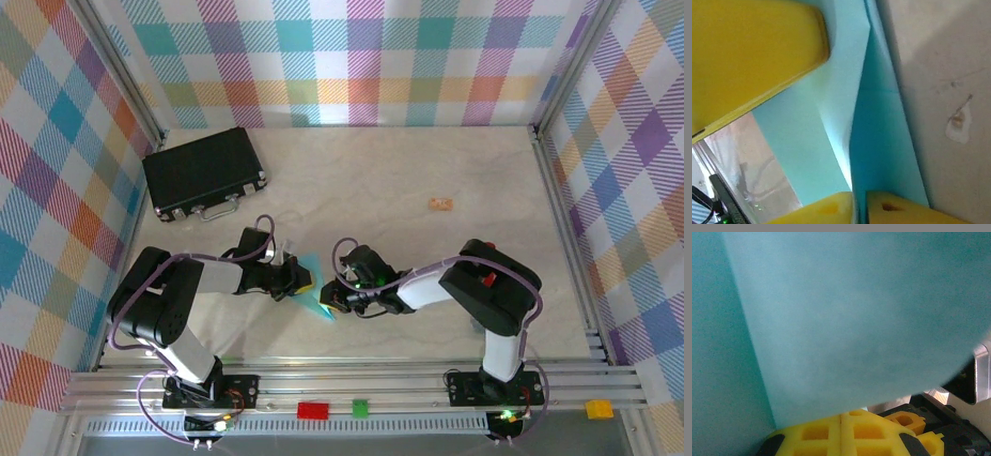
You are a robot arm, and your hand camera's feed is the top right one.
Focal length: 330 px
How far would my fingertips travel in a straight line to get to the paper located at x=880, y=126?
About 2.8 centimetres.
